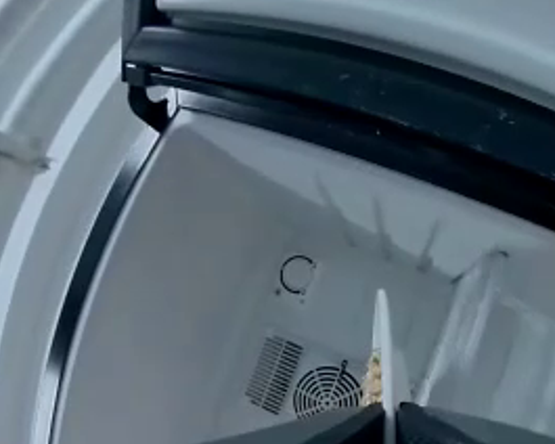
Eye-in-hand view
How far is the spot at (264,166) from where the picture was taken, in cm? 23.9 centimetres
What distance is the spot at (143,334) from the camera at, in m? 0.261 metres
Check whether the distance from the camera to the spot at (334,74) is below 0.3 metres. Yes
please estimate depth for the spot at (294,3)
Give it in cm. 13.4 centimetres
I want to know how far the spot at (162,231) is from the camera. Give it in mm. 253 millimetres
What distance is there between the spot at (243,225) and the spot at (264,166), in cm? 11.0 centimetres
